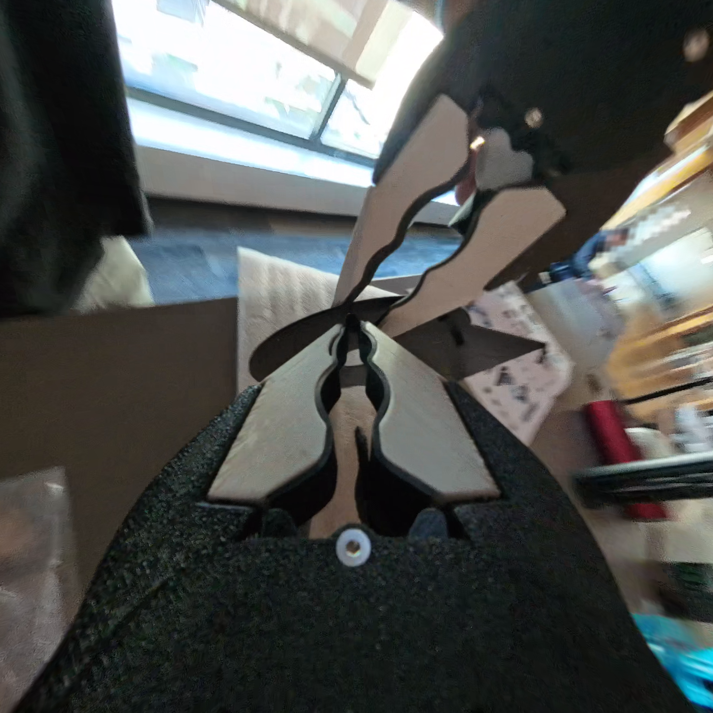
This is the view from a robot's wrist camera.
[request] How far from the camera would you say the thin black flat plate at 289,341 is (mm)?
[reply] Somewhere near 168 millimetres.
[request] Give me the range from the camera to the spot at pixel 536,50. Give it in mm.
[reply] That's 101 millimetres.
[request] what is distance of the white foam sheet at 277,285 to the camera
Give it in mm.
[reply] Estimated at 314 millimetres.
[request] Find how much deeper the spot at pixel 205,271 is than the spot at pixel 6,409 in this image. Give it in mm.
[reply] Around 1359 millimetres deeper.
[request] How much distance separates the camera from the spot at pixel 524,318 (mm)?
[reply] Its depth is about 644 millimetres.
